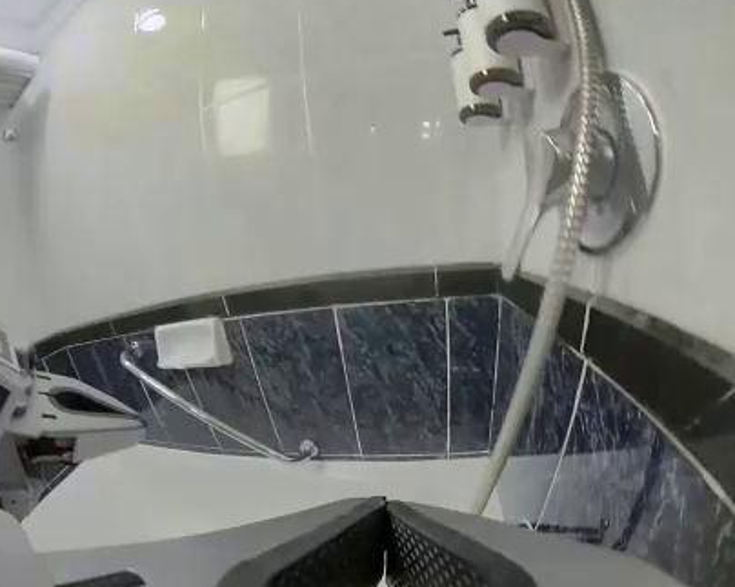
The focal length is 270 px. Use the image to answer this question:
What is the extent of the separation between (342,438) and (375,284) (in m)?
0.408

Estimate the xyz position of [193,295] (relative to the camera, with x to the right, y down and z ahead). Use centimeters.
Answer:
(-42.0, -1.1, 62.3)

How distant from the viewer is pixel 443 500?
1.632 feet

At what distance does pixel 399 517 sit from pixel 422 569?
0.068ft

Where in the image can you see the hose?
(526,386)

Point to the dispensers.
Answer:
(504, 0)

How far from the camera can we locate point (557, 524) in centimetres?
20.4

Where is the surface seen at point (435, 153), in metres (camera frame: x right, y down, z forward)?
(0.118, -0.258, 0.486)

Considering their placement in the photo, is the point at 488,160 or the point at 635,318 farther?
the point at 488,160

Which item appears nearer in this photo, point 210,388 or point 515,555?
point 515,555

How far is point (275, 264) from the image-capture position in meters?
0.576

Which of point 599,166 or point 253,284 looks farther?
point 253,284

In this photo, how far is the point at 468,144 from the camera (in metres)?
0.474

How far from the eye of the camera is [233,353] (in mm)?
638

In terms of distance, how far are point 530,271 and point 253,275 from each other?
1.726 feet

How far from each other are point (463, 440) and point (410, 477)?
0.165 meters

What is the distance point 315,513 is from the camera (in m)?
0.078

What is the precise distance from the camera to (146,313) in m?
0.656

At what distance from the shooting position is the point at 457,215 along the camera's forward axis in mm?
501
